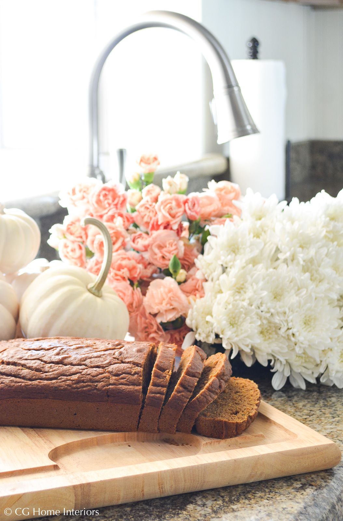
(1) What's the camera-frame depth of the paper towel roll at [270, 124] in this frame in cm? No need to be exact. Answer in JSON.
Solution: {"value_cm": 173}
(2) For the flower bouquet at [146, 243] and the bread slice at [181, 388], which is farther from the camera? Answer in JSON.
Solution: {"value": "flower bouquet"}
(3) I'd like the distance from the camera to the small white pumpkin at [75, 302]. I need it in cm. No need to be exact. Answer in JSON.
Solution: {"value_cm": 83}
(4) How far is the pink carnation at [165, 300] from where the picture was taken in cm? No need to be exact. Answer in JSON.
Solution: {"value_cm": 87}
